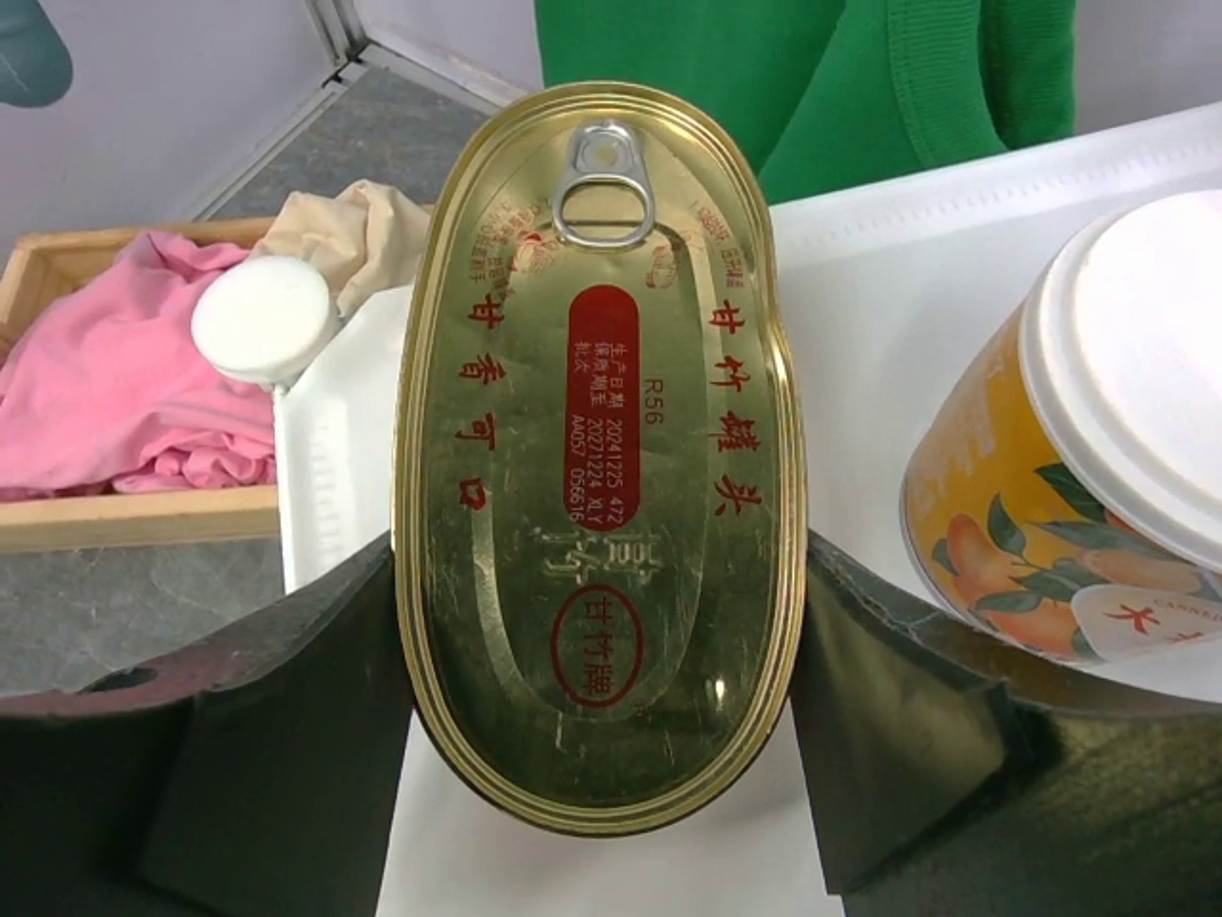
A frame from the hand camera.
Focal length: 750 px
**Determine whether the oval tin is wider than 3 centimeters.**
Yes.

**What's the range from the camera to the oval tin?**
13.0 centimeters.

